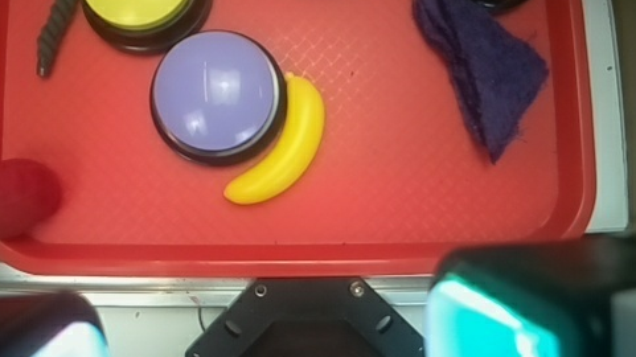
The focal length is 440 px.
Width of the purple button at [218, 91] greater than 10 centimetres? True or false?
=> false
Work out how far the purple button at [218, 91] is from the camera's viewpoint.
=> 25.6 centimetres
